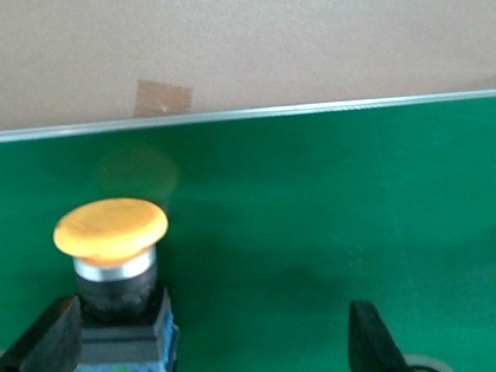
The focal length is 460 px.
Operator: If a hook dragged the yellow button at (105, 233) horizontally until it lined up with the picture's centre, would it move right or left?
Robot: right
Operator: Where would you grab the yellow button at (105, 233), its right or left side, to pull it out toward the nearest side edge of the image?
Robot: left
